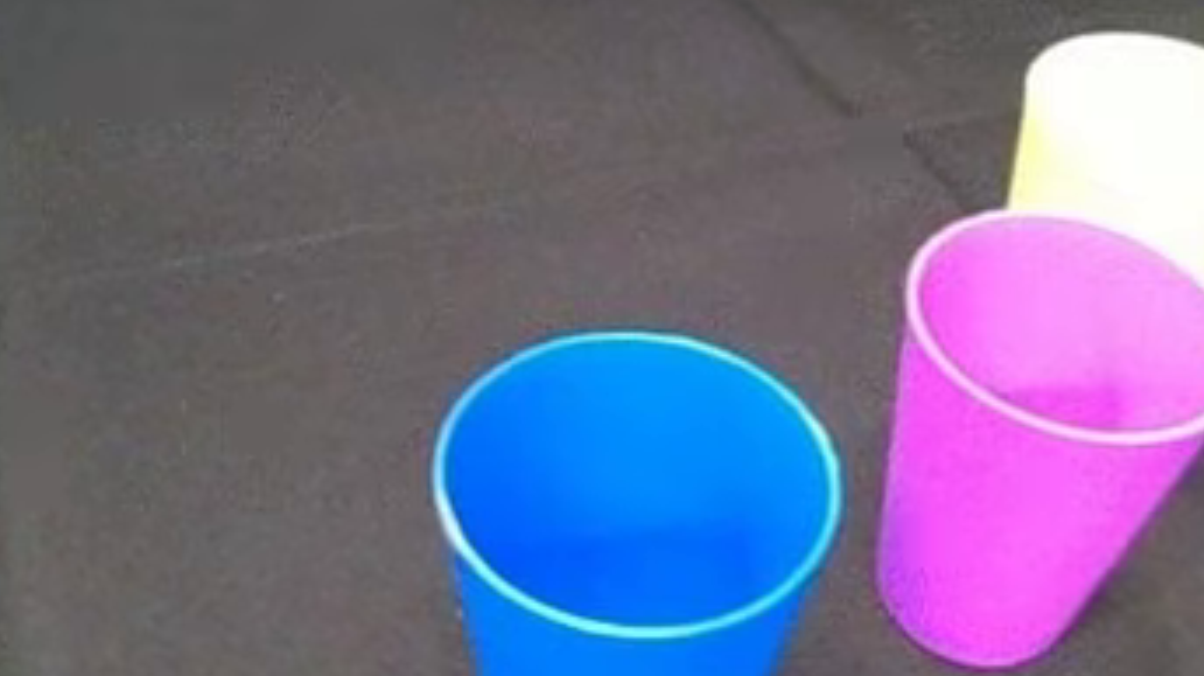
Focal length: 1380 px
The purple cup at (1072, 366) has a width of 5.6 centimeters.
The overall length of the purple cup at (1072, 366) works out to 9.0 centimeters.
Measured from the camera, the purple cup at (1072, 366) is 29.4 centimeters away.
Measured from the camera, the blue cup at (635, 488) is 26.0 centimeters away.
